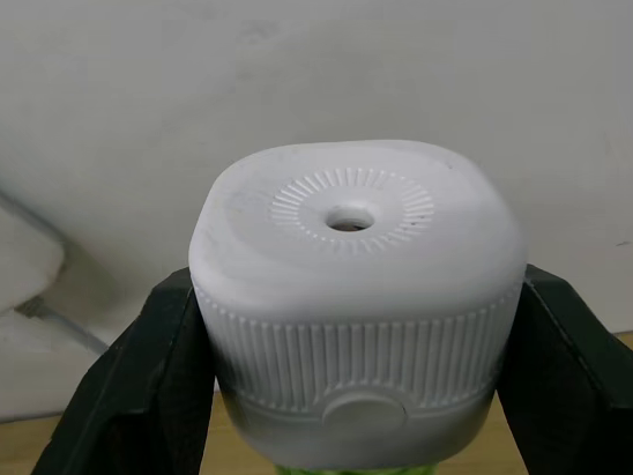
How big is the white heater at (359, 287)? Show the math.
True span ≈ 6.3 cm
Opposite edges: (346, 142), (376, 469)
Apparent span = sqrt((376 - 346)^2 + (469 - 142)^2) = 328 px
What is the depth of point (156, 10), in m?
0.15
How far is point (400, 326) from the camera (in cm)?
6.2
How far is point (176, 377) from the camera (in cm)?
6.4
